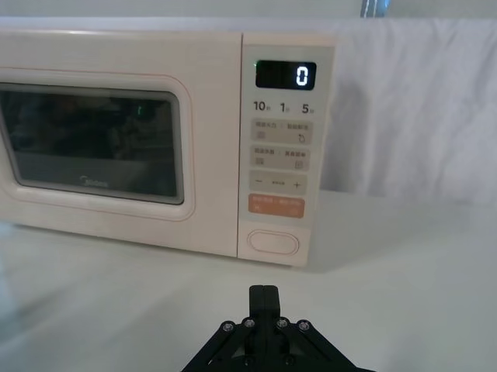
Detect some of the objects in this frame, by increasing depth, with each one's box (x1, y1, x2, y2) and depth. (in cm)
- white microwave oven: [0, 18, 335, 266]; 32.0 cm
- white cloth curtain: [321, 19, 497, 205]; 57.5 cm

